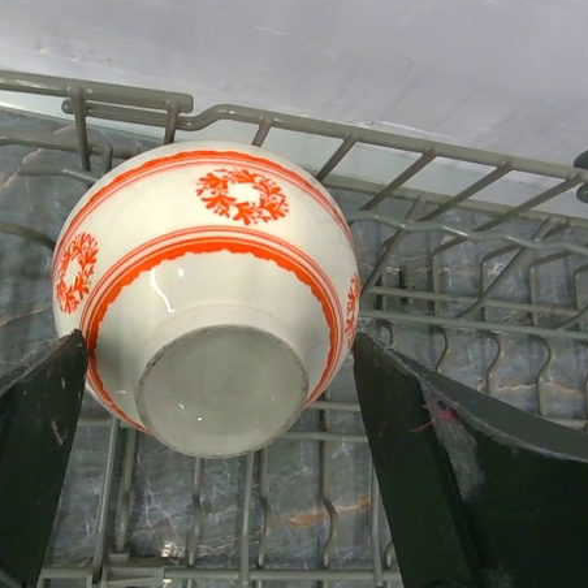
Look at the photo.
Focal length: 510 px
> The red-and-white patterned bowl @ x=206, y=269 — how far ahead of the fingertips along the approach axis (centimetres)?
0.8 centimetres
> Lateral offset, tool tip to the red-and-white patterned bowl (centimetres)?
Left: 0.3 centimetres
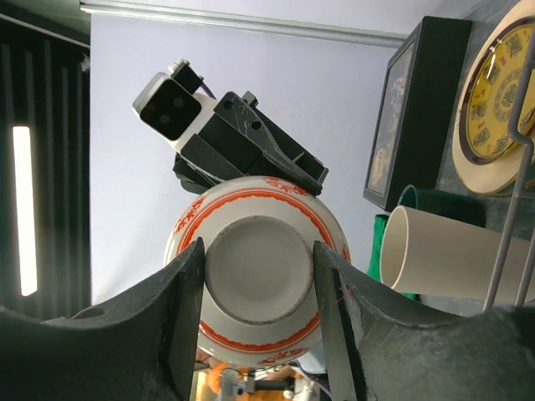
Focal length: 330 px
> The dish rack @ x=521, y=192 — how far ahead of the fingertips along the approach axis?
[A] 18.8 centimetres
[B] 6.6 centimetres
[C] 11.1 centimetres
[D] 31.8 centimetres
B
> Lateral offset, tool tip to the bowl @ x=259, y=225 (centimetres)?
Left: 0.1 centimetres
